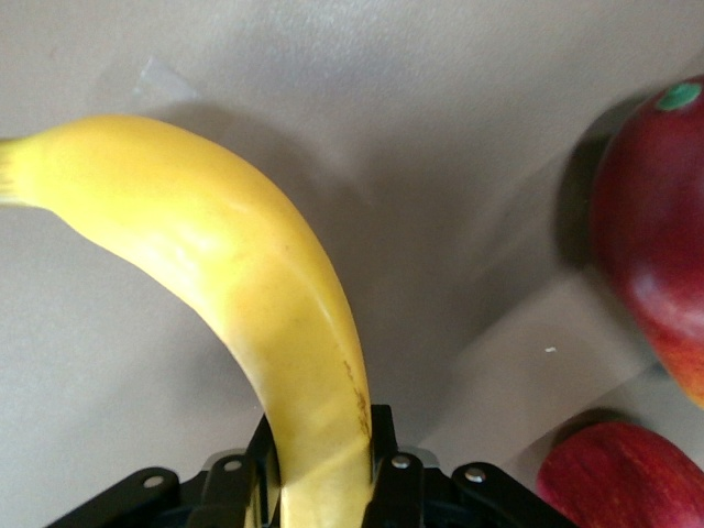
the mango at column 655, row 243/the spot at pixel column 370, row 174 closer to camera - the mango at column 655, row 243
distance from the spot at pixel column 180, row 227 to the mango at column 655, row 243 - 0.12 meters
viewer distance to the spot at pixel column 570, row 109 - 0.14 meters
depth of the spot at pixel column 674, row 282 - 0.11 meters
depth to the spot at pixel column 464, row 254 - 0.16 meters
